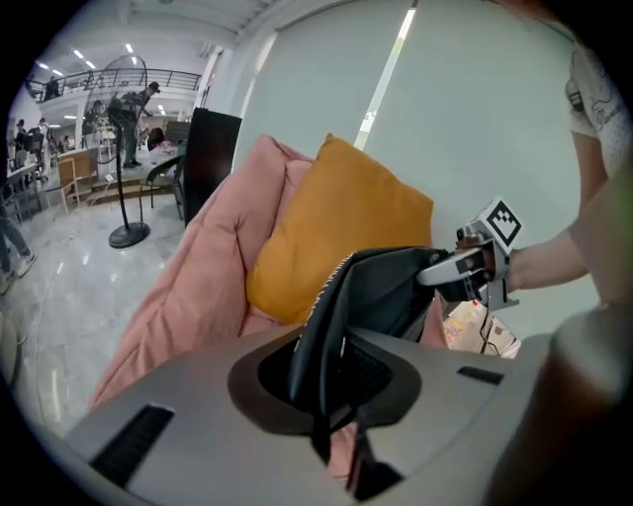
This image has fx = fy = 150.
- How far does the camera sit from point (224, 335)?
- Approximately 23cm
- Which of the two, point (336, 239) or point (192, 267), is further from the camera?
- Point (336, 239)
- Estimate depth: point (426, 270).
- Approximately 18cm
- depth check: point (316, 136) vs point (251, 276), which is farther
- Point (316, 136)
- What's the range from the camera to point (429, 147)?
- Approximately 51cm
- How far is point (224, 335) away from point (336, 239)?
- Approximately 30cm
